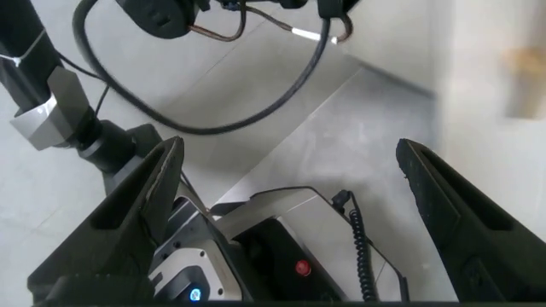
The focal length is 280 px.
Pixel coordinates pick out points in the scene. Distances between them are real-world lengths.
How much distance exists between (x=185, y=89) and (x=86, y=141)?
29.4 centimetres

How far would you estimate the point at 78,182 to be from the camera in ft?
2.359

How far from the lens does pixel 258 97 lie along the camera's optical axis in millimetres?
857

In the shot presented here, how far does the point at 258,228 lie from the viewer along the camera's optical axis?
2.221 feet

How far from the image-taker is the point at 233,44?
734 mm

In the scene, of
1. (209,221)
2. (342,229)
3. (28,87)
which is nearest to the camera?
(28,87)

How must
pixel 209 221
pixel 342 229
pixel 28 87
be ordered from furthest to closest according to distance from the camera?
pixel 342 229, pixel 209 221, pixel 28 87

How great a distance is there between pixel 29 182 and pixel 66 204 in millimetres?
105

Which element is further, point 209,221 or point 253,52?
point 253,52

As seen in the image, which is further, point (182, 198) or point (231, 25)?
point (231, 25)

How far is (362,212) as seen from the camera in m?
0.759

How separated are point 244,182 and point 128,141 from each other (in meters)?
0.519

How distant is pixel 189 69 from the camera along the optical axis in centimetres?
70.2

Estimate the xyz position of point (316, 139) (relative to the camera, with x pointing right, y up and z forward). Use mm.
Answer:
(151, 42, 947)

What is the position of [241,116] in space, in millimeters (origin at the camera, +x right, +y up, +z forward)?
(-95, 110, 867)

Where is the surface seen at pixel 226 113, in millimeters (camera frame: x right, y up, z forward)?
(-135, 114, 835)

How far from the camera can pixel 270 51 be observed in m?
0.788

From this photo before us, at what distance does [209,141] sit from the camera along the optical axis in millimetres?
862

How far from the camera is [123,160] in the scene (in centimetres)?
54.7

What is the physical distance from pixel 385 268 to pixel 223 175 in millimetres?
582

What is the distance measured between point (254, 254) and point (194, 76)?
469 millimetres

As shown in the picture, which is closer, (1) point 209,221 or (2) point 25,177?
(1) point 209,221

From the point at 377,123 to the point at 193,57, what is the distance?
0.575 m
